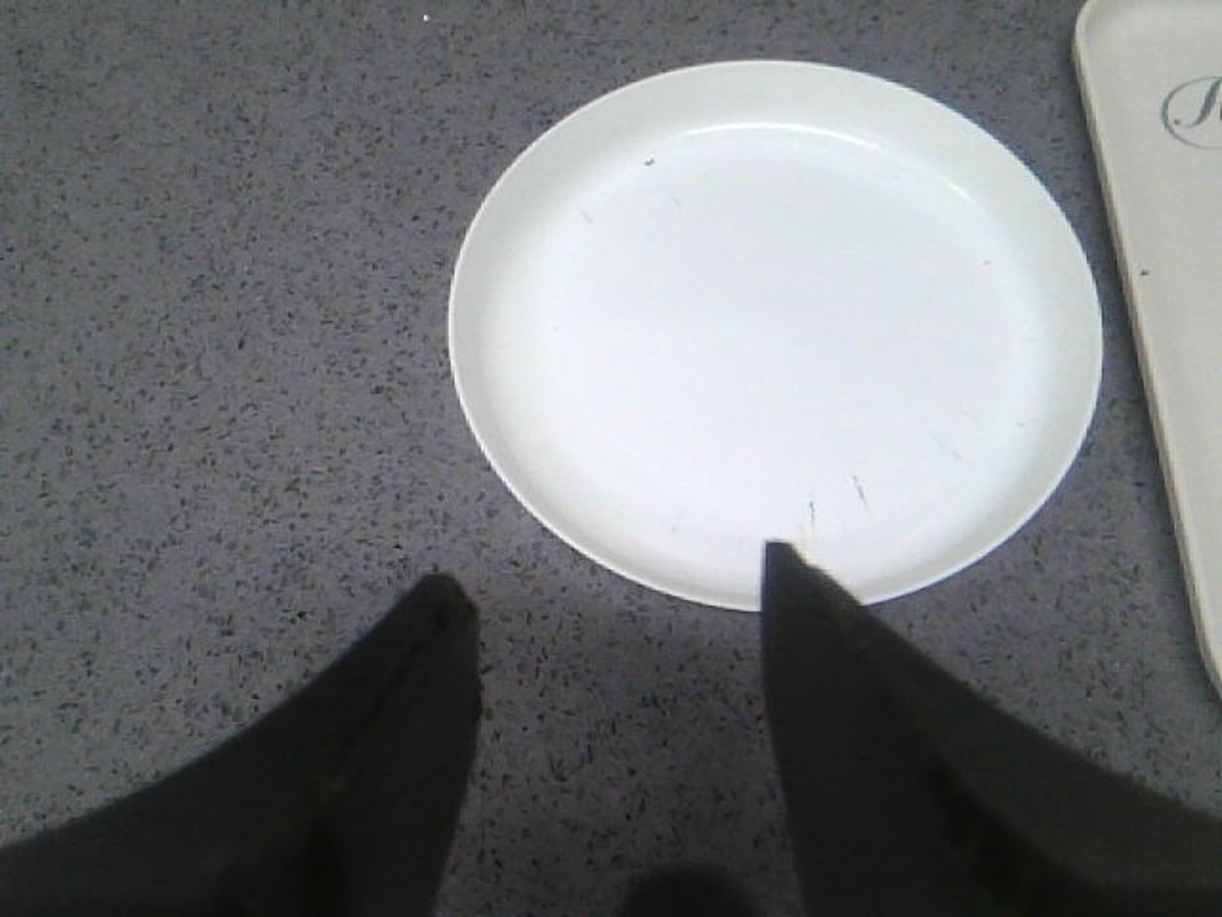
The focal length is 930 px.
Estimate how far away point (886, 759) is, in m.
0.084
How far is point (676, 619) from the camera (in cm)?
25.0
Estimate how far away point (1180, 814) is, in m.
0.067
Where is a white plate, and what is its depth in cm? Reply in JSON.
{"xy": [766, 300], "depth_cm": 29.3}
